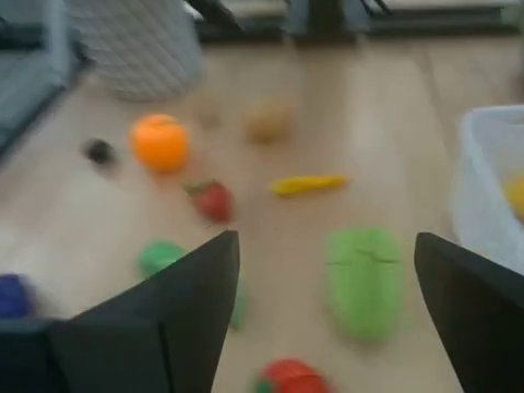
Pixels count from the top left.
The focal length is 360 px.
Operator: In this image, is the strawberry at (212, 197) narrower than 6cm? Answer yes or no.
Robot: Yes
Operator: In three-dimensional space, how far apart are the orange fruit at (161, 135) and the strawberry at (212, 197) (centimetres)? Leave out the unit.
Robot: 8.6
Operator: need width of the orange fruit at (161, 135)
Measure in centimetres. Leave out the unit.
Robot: 5.0
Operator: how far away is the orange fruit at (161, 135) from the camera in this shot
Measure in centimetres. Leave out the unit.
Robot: 32.9
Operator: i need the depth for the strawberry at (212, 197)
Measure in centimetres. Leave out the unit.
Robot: 29.5
